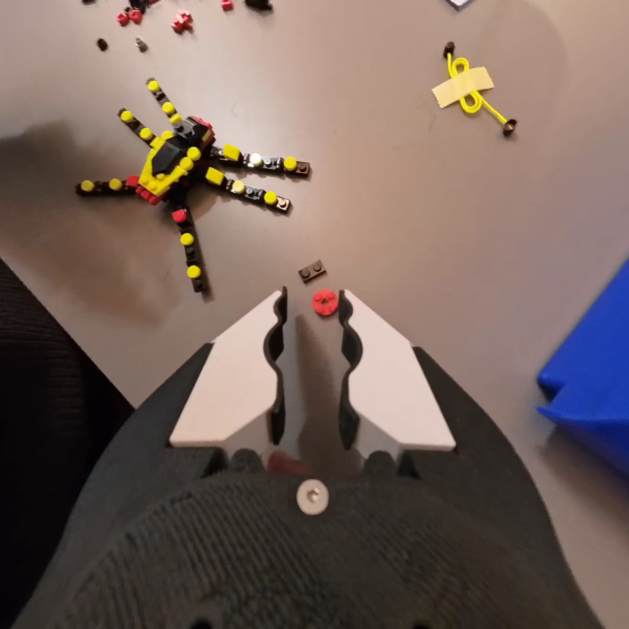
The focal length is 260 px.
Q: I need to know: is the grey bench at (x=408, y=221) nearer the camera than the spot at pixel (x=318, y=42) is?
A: yes
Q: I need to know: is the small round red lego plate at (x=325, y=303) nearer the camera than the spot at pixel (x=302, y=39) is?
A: yes
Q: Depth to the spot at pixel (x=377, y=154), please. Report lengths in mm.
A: 174 millimeters
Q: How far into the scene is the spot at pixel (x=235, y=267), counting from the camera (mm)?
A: 178 millimeters
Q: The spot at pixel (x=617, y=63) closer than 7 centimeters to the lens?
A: no
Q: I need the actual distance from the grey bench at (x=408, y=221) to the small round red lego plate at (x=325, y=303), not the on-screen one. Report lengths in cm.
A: 7.3 centimeters
